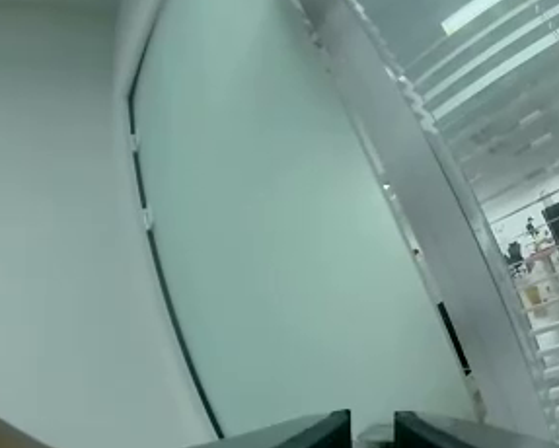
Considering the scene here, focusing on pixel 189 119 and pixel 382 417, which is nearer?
pixel 382 417

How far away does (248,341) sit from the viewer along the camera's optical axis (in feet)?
1.924

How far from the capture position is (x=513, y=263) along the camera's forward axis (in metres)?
0.197

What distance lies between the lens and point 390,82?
0.880 ft

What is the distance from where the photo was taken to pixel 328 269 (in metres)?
0.392

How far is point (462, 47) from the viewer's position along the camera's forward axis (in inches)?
8.93

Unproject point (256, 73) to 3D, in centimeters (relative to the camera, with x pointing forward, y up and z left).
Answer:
(49.9, 25.6, 4.8)

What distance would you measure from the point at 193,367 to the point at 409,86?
3.081 ft

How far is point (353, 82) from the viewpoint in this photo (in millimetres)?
305

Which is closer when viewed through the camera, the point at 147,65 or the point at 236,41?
the point at 236,41

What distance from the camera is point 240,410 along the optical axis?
0.681 meters

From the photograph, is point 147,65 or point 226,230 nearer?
point 226,230

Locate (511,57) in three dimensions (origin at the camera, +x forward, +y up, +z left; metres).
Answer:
(0.192, 0.158, -0.189)

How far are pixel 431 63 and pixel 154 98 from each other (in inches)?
36.08

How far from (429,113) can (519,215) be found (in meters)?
0.128

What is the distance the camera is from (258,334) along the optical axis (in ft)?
1.814

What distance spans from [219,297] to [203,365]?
1.004 ft

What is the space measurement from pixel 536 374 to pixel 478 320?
75 millimetres

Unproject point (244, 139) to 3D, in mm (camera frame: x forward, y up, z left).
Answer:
(532, 148, 64)

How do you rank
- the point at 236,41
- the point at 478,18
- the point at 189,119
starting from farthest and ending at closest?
the point at 189,119 > the point at 236,41 > the point at 478,18

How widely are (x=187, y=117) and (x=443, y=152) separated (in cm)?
64.5

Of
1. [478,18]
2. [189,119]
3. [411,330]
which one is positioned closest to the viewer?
[478,18]

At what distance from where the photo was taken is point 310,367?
44.2cm
